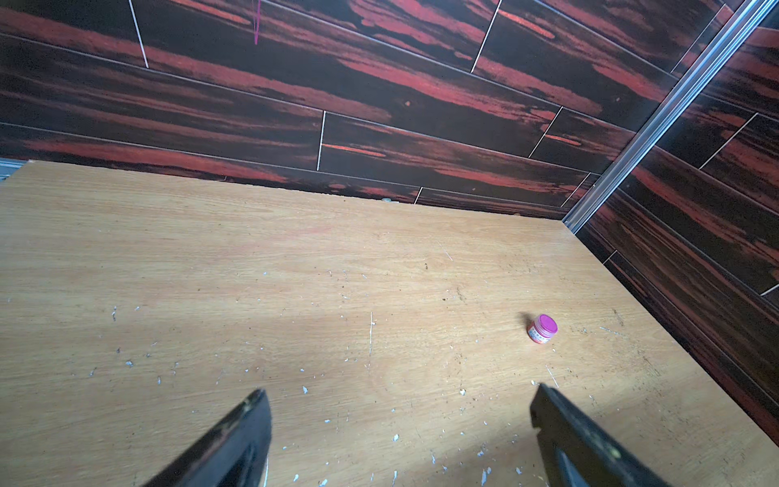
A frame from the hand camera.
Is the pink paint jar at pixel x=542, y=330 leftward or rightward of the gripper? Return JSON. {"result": "right"}
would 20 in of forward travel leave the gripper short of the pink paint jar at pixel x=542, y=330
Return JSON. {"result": false}
